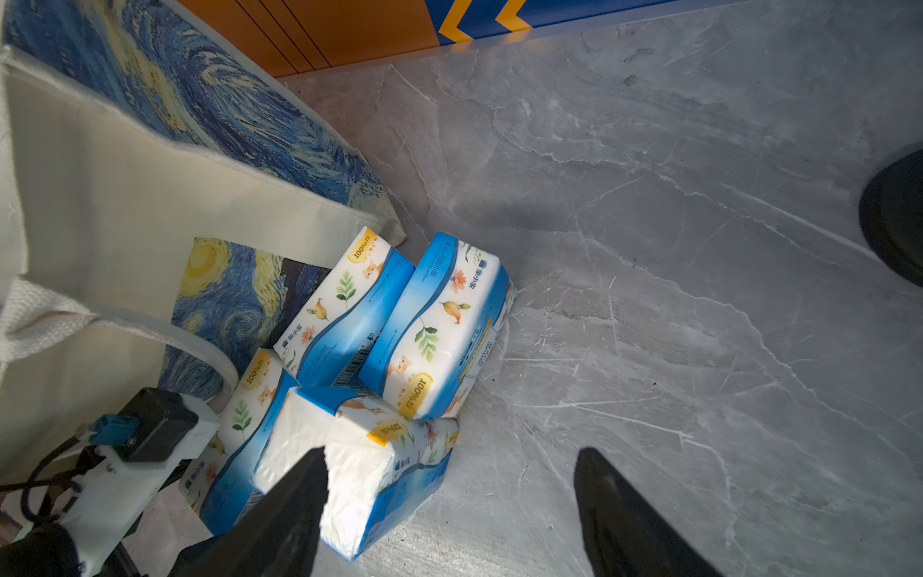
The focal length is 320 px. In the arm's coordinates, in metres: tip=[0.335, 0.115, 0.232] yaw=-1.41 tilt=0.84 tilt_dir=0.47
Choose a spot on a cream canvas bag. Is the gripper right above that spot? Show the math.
Cream canvas bag: at (100, 200)
Where the gripper would land: (530, 423)
Offset right in the picture: about -0.199 m
Offset up in the picture: about 0.111 m
Picture right, in the arm's axes = (cos(yaw), sin(yaw)) = (cos(-1.41), sin(-1.41)) = (0.160, -0.987)
Picture up, in the arm's axes = (-sin(yaw), cos(yaw)) = (0.987, 0.160)
Move = offset right * picture right + offset up * picture up = -0.199 * (0.160, -0.987) + 0.111 * (0.987, 0.160) = (0.078, 0.214) m
New position = tip + move = (0.335, 0.115) + (0.078, 0.214) = (0.413, 0.329) m
Length of the move = sqrt(0.078^2 + 0.214^2) = 0.228 m
Lined up (within 0.02 m)? 0.228 >= 0.02, so no
